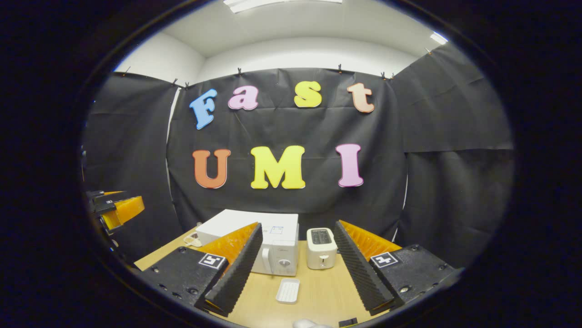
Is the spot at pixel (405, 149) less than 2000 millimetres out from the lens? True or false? true
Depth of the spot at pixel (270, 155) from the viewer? It's 92.1 centimetres away.
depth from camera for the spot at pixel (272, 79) Somewhere near 90.3 centimetres.
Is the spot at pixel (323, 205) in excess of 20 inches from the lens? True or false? true
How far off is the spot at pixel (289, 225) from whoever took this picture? Somewhere near 57.3 centimetres.
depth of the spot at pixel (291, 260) About 41.9 centimetres.
